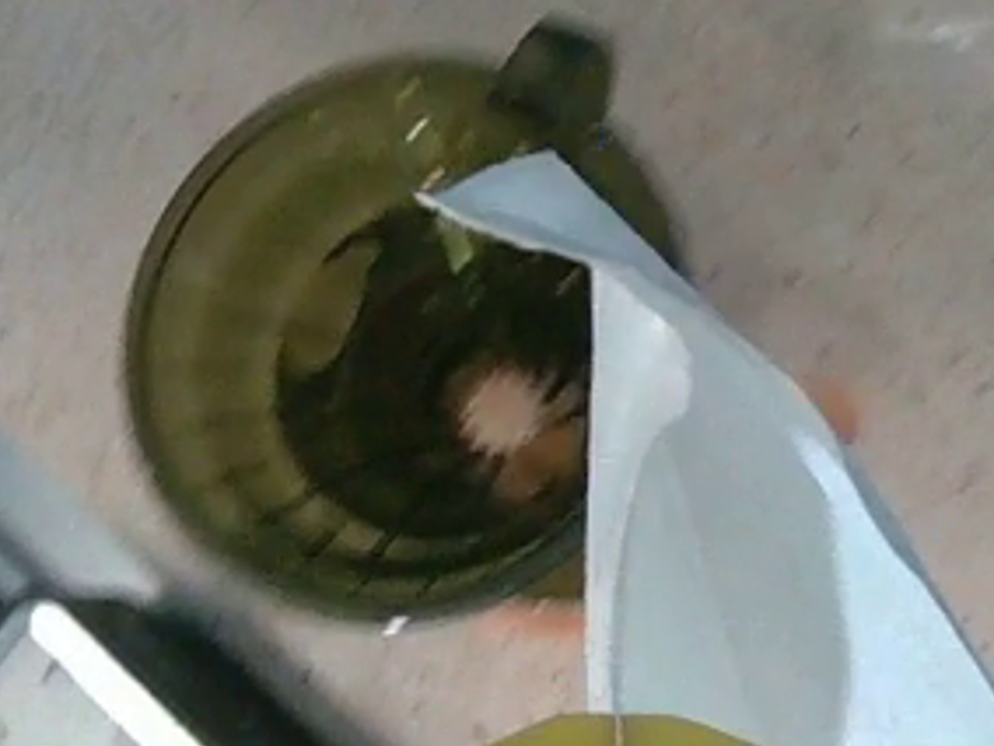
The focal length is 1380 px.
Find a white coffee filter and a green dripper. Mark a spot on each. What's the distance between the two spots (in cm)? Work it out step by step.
White coffee filter: pixel (740, 544), depth ~ 15.3 cm
Green dripper: pixel (302, 422), depth ~ 28.2 cm
Difference across the image ~ 7.7 cm
Depth difference = 28.2 - 15.3 = 12.9 cm
Total distance = sqrt(difference across the image**2 + depth difference**2) = sqrt(7.7**2 + 12.9**2) = 15.0 cm
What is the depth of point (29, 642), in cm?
38.2
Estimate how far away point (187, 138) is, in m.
0.451
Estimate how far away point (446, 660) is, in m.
0.391
